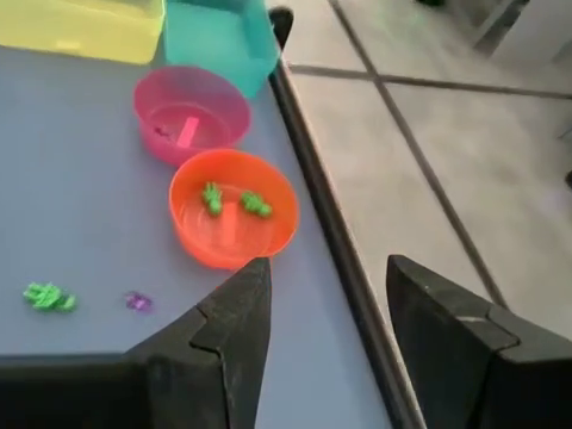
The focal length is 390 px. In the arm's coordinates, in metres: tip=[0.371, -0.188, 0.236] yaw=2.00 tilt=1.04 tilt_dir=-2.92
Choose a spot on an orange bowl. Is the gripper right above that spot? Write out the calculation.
Orange bowl: pixel (232, 221)
Spot straight below the gripper: (195, 416)
Error right in the picture ~ 0.009 m
Error up in the picture ~ 0.173 m
Picture right, in the arm's axes = (cos(yaw), sin(yaw)) = (cos(2.00), sin(2.00)) = (-0.416, 0.909)
Picture up, in the arm's axes = (-sin(yaw), cos(yaw)) = (-0.909, -0.416)
Move = error right * picture right + error up * picture up = 0.009 * (-0.416, 0.909) + 0.173 * (-0.909, -0.416) = (-0.161, -0.064) m
New position = tip + move = (0.371, -0.188) + (-0.161, -0.064) = (0.210, -0.252) m
Length of the move = sqrt((-0.161)**2 + (-0.064)**2) = 0.173 m
Lined up (within 0.02 m)? 0.173 >= 0.02, so no
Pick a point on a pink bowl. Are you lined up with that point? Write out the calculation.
Pink bowl: pixel (191, 113)
Spot straight below the gripper: (195, 416)
Error right in the picture ~ -0.054 m
Error up in the picture ~ 0.302 m
Picture right, in the arm's axes = (cos(yaw), sin(yaw)) = (cos(2.00), sin(2.00)) = (-0.416, 0.909)
Picture up, in the arm's axes = (-sin(yaw), cos(yaw)) = (-0.909, -0.416)
Move = error right * picture right + error up * picture up = -0.054 * (-0.416, 0.909) + 0.302 * (-0.909, -0.416) = (-0.252, -0.175) m
New position = tip + move = (0.371, -0.188) + (-0.252, -0.175) = (0.119, -0.363) m
Length of the move = sqrt((-0.252)**2 + (-0.175)**2) = 0.307 m
Lined up (within 0.02 m)? 0.307 >= 0.02, so no
